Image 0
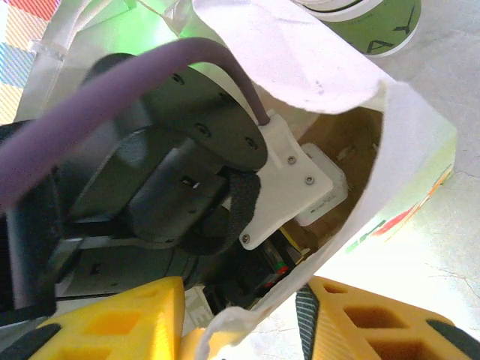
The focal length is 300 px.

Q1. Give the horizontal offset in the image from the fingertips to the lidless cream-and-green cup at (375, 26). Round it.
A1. 0.11 m to the right

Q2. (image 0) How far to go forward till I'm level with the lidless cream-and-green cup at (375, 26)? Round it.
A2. 0.19 m

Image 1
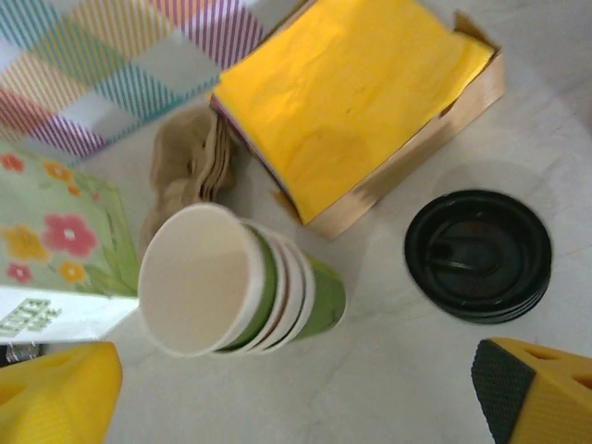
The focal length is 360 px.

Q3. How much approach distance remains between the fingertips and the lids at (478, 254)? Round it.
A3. 0.15 m

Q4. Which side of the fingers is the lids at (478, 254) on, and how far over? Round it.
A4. 0.13 m to the right

